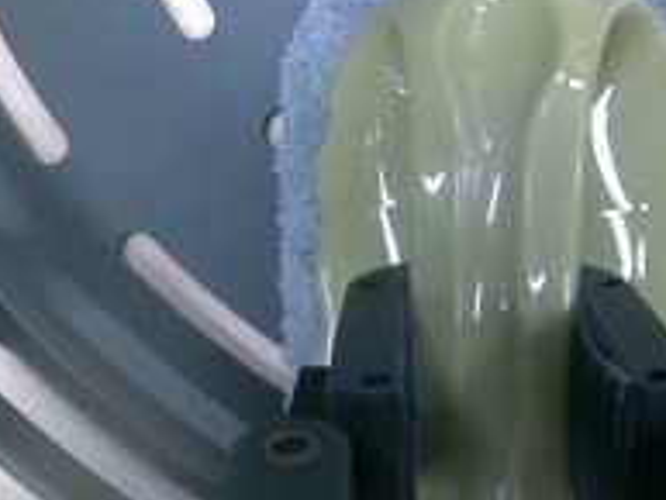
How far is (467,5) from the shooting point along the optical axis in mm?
87

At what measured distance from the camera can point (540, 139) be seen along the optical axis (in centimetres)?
8.4

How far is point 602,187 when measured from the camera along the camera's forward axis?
0.094 metres

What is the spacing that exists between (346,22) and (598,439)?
0.210 feet

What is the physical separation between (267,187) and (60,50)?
5.0 cm

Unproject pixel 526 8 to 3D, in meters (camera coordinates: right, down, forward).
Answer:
(0.023, -0.028, 0.086)

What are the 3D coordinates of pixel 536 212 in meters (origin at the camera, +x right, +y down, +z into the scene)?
(0.023, -0.004, 0.084)

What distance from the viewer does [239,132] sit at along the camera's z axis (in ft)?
0.524

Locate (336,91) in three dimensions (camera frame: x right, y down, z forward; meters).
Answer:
(0.001, -0.021, 0.100)

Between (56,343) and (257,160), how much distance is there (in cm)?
5.9

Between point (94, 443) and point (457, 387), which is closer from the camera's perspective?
point (457, 387)

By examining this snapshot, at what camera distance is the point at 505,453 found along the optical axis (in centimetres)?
8.4

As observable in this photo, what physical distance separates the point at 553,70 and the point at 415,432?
4.4cm

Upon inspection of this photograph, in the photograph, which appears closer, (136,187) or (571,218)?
(571,218)

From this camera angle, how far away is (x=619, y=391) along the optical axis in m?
0.071

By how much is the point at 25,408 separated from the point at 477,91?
133 millimetres

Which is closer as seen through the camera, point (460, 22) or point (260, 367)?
point (460, 22)

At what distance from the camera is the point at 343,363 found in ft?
0.252

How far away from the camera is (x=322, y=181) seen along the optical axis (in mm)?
104

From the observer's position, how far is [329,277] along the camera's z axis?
10.6 cm
